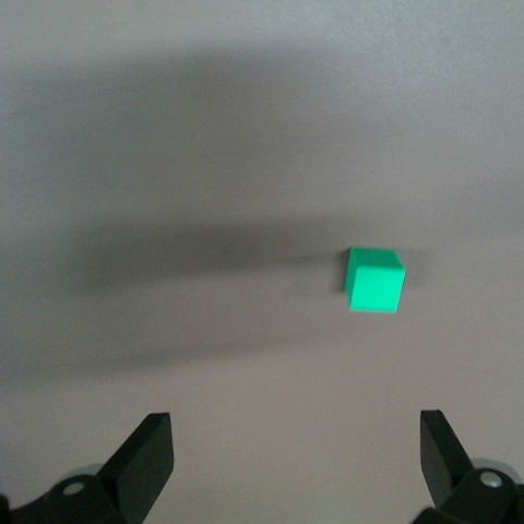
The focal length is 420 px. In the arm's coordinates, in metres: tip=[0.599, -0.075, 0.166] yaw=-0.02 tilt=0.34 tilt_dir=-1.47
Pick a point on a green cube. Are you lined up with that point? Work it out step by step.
Green cube: pixel (374, 280)
Going straight down, the gripper lands at: (297, 240)
Gap right in the image ≈ 0.054 m
Gap up in the image ≈ -0.018 m
Image right, in the arm's axes = (cos(yaw), sin(yaw)) = (cos(-0.02), sin(-0.02)) = (1.000, -0.020)
Image up, in the arm's axes = (-sin(yaw), cos(yaw)) = (0.020, 1.000)
Move = gap right · image right + gap up · image up = 0.054 · (1.000, -0.020) + (-0.018) · (0.020, 1.000) = (0.054, -0.019) m
New position = tip + move = (0.599, -0.075) + (0.054, -0.019) = (0.653, -0.094) m
Distance to move = √(0.054² + (-0.019)²) = 0.057 m
Lined up (within 0.02 m)? 0.057 ≥ 0.02, so no
